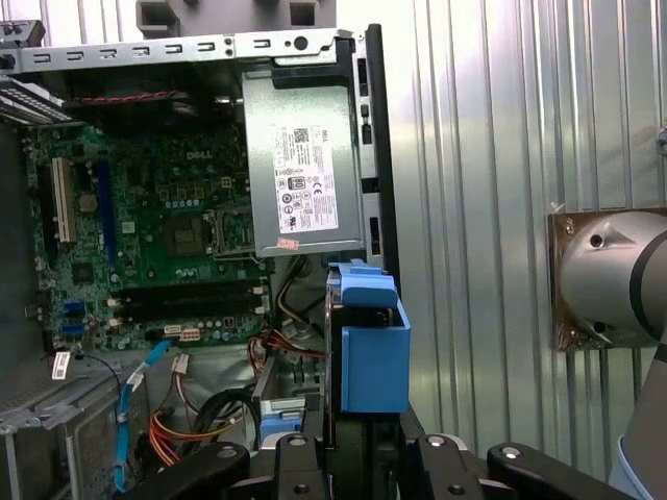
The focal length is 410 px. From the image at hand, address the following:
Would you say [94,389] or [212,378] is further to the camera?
[212,378]

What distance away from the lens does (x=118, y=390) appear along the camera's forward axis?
39.0 centimetres

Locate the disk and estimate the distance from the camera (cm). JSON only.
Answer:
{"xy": [373, 359], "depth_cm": 12.0}

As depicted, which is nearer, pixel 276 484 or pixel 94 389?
pixel 276 484

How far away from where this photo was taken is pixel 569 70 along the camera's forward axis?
465 millimetres

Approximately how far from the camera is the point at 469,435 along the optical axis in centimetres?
47.6

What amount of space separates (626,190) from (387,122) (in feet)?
1.159

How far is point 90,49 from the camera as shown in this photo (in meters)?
0.273

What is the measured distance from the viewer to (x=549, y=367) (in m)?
0.475

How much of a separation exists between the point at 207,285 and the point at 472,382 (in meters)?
0.317

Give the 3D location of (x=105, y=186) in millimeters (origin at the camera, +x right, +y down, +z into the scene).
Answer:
(-237, -71, 425)

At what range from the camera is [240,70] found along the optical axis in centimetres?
29.5

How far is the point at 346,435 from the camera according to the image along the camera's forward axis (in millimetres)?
124

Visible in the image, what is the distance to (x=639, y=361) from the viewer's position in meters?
0.480

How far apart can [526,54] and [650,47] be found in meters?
0.146

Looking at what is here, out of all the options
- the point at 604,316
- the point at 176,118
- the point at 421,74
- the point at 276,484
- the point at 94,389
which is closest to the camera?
the point at 276,484

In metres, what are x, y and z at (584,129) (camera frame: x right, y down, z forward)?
(0.287, -0.144, 0.467)

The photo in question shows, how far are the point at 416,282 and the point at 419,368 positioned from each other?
9.8cm
